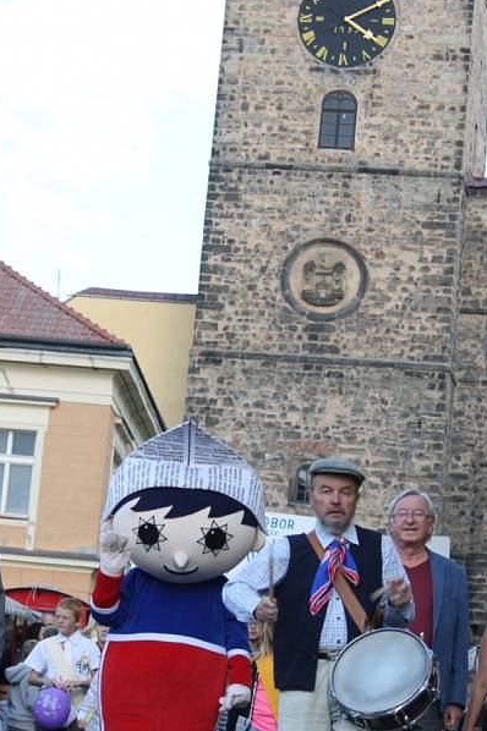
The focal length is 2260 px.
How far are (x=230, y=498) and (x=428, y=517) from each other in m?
1.17

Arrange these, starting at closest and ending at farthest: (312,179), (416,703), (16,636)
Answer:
(416,703)
(16,636)
(312,179)

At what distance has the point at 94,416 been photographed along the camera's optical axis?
107 feet

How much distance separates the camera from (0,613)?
1069 centimetres

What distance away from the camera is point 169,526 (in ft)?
30.0

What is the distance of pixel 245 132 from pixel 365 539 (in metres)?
34.5

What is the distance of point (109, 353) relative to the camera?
1280 inches

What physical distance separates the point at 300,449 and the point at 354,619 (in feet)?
107

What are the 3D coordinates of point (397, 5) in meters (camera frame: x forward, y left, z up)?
(43.54, -2.96, 6.94)

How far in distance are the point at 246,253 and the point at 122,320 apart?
17.9 ft

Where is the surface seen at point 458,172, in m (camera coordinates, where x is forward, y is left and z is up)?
(42.73, -4.06, 3.65)

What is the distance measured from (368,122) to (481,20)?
12.4 feet

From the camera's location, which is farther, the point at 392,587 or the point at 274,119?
the point at 274,119

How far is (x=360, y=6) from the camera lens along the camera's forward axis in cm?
4379

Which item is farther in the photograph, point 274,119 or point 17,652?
point 274,119

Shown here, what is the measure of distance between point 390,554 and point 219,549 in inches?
28.1

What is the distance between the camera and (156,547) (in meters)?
9.14

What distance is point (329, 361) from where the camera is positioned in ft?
138

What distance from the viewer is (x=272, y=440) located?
41.8 metres

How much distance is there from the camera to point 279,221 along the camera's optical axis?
141 feet

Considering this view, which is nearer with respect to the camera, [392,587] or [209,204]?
[392,587]

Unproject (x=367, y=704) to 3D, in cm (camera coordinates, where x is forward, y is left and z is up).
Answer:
(875, -48, -132)

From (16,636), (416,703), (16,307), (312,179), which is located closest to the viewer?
(416,703)
